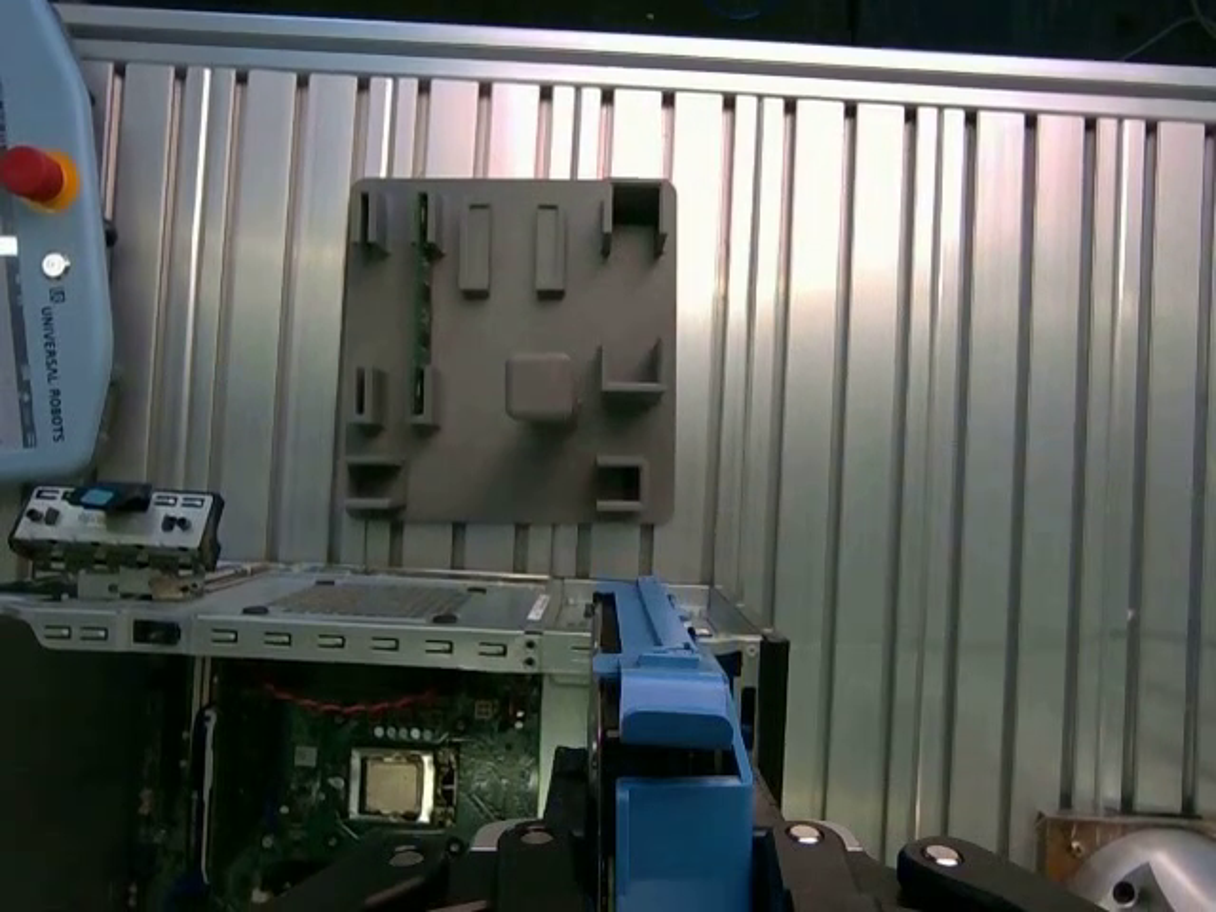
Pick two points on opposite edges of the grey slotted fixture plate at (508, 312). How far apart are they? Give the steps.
True size ≈ 21.4 cm
Edge pixels: (507, 521), (509, 181)
Size in pixels = √((509 − 507)² + (521 − 181)²) = 340 px
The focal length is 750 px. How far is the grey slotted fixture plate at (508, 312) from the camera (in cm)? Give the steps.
Distance = focal length × true size / size in pixels = 750 × 21.4 / 340 = 47.2 cm
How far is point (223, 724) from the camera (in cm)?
39.3
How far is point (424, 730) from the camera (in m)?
0.45
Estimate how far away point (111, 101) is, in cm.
47.9
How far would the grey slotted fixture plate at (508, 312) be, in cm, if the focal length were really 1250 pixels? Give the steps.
Distance = focal length × true size / size in pixels = 1250 × 21.4 / 340 = 78.7 cm
